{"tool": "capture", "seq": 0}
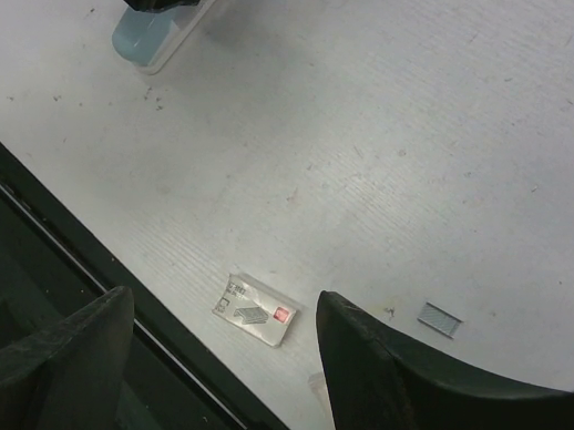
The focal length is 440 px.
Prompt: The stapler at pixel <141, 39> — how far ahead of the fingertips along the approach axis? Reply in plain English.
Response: The remaining forward travel before the fingers are even with the stapler at pixel <141, 39> is 23.2 cm.

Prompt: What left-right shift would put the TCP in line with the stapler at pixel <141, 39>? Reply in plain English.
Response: The side offset from the fingertips to the stapler at pixel <141, 39> works out to 6.3 cm to the left.

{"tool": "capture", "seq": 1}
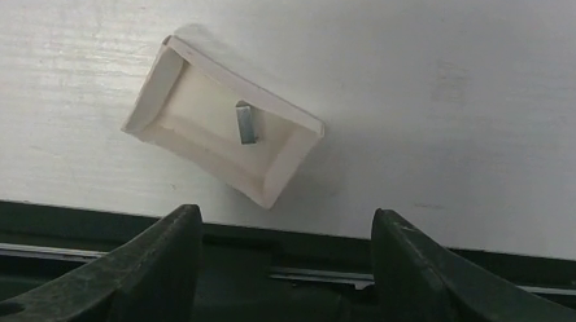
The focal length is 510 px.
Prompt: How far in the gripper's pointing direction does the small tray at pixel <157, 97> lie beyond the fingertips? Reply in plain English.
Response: The forward distance from the fingertips along the gripper's pointing direction to the small tray at pixel <157, 97> is 3.2 cm.

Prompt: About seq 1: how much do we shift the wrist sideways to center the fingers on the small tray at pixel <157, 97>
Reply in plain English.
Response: In the left-right direction, the small tray at pixel <157, 97> is displaced from the claw by 4.0 cm to the left.

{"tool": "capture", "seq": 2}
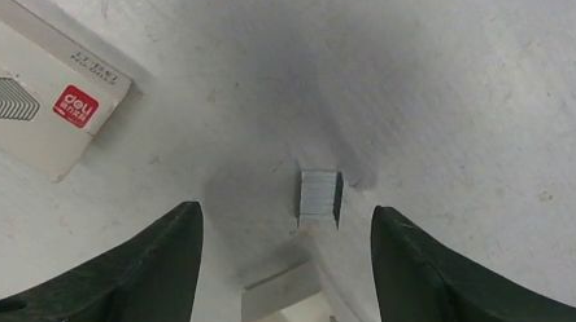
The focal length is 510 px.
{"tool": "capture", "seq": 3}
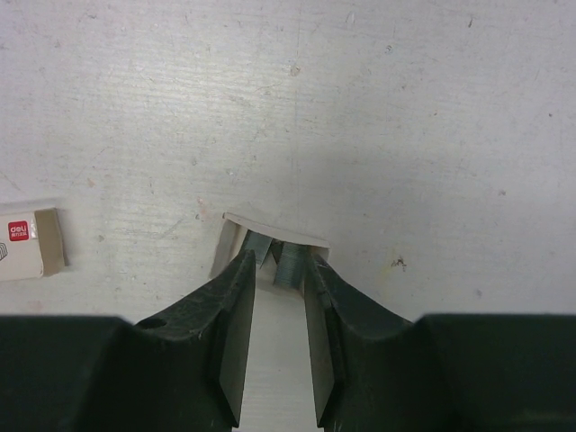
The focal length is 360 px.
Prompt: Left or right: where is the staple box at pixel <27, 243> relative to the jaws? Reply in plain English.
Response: Compared with the jaws, the staple box at pixel <27, 243> is off to the left.

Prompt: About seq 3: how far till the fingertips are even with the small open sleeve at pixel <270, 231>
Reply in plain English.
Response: The small open sleeve at pixel <270, 231> lies ahead of the gripper tips, along the gripper axis, by 2.2 cm.

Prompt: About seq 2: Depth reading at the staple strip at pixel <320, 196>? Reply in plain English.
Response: Seen from the camera, the staple strip at pixel <320, 196> lies at a depth of 15.9 cm.

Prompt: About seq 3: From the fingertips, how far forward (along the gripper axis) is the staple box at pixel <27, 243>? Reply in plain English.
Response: Measured along the approach axis, the fingertips are short of the staple box at pixel <27, 243> by 0.8 cm.

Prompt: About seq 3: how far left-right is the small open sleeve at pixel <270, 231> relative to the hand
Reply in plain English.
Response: Compared with the fingertips, the small open sleeve at pixel <270, 231> sits off to the side by 0.5 cm to the left.

